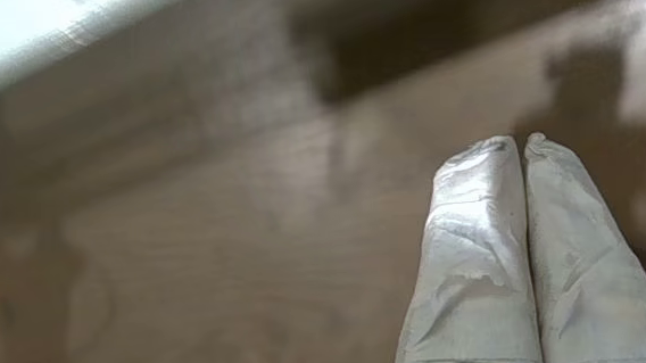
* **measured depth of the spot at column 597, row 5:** 0.663 m.
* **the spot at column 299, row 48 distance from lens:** 0.789 m.
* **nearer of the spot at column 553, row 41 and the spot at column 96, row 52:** The spot at column 553, row 41.
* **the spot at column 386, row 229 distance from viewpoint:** 0.804 m.
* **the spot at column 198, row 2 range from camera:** 0.822 m.
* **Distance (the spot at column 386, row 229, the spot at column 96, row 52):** 0.384 m.
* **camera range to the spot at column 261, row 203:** 0.855 m.
